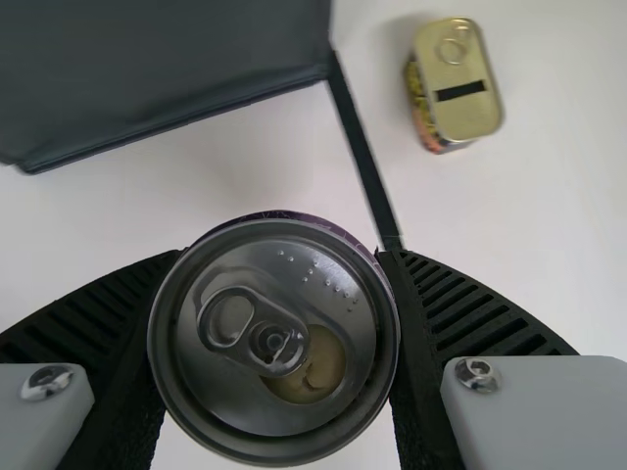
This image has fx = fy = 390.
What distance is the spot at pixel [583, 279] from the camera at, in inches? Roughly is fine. About 13in.
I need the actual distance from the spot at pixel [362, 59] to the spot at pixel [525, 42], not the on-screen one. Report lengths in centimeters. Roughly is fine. About 15cm.
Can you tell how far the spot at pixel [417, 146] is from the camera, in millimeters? About 350mm.
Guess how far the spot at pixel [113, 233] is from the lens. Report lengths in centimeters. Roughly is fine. About 35cm.
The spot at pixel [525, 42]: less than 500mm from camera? Yes.
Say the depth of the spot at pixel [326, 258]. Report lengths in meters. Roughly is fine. About 0.09m.
